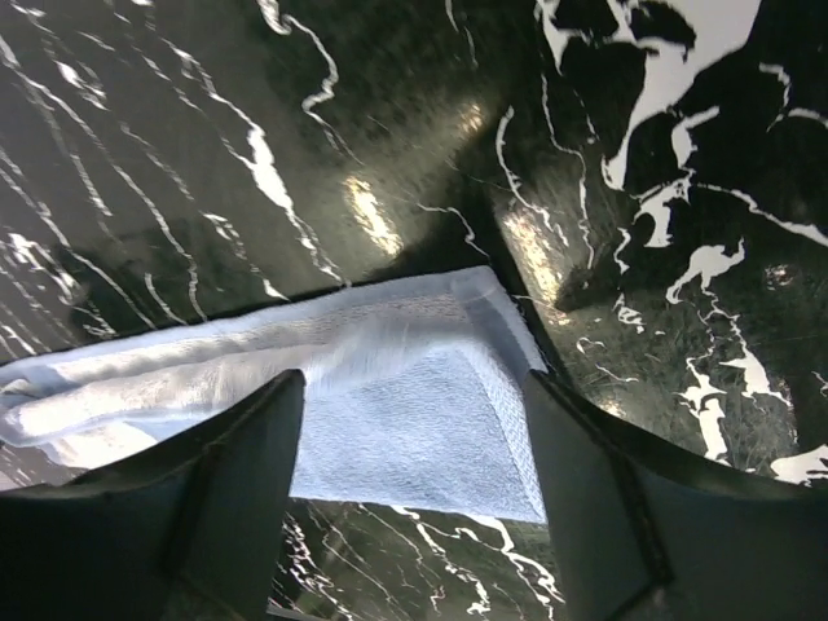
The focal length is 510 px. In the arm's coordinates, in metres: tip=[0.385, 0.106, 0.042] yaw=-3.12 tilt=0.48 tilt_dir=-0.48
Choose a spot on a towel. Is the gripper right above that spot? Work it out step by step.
Towel: at (415, 365)
Going straight down, the gripper lands at: (443, 334)
Offset right in the picture ≈ -0.011 m
Offset up in the picture ≈ -0.020 m
Picture right, in the arm's axes = (cos(yaw), sin(yaw)) = (cos(-3.12), sin(-3.12)) = (-1.000, -0.022)
Picture up, in the arm's axes = (-sin(yaw), cos(yaw)) = (0.022, -1.000)
Move = offset right * picture right + offset up * picture up = -0.011 * (-1.000, -0.022) + (-0.020) * (0.022, -1.000) = (0.011, 0.020) m
New position = tip + move = (0.385, 0.106) + (0.011, 0.020) = (0.396, 0.126) m
Length of the move = sqrt(0.011^2 + 0.020^2) = 0.023 m
Lined up (within 0.02 m)? 0.023 >= 0.02, so no
